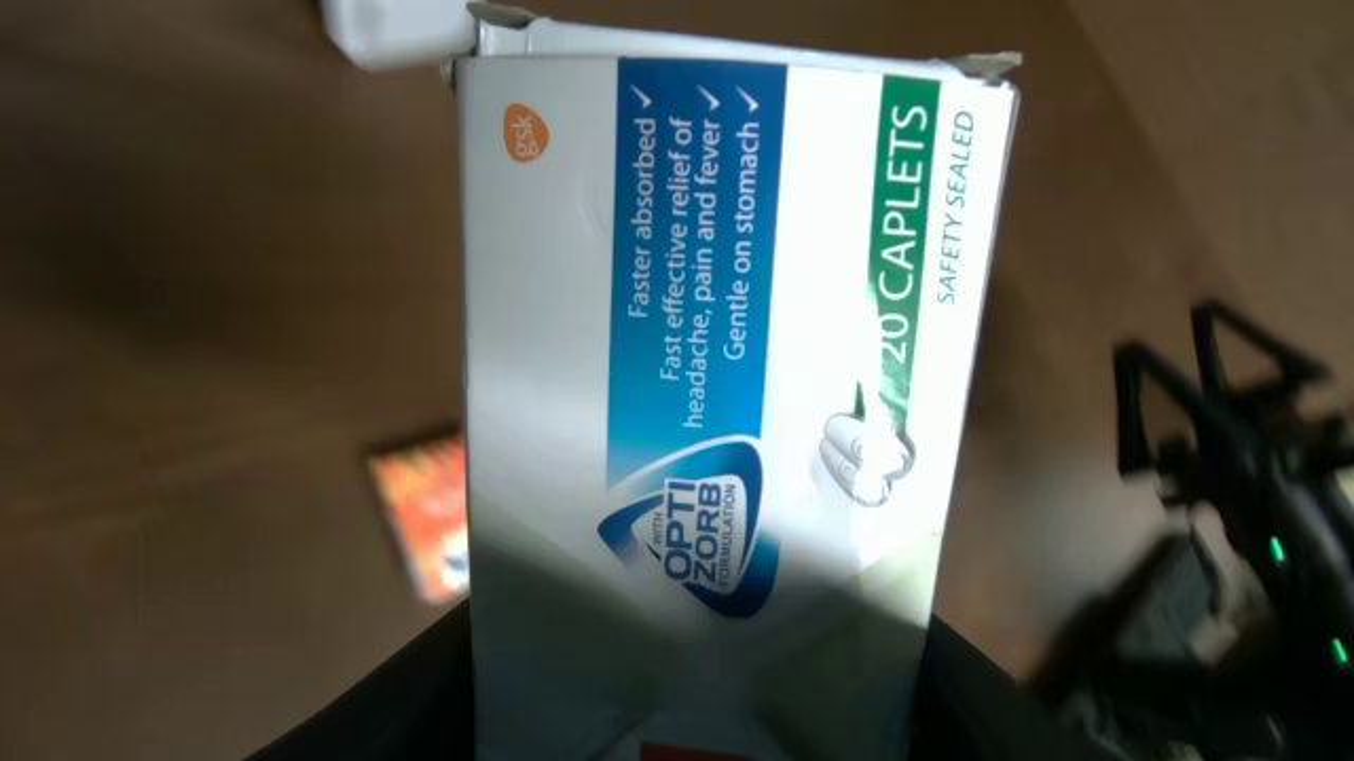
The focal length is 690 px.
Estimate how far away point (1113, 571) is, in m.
0.58
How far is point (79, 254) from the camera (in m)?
0.33
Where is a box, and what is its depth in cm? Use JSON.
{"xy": [730, 193], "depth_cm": 6.6}
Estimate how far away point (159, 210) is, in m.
0.35
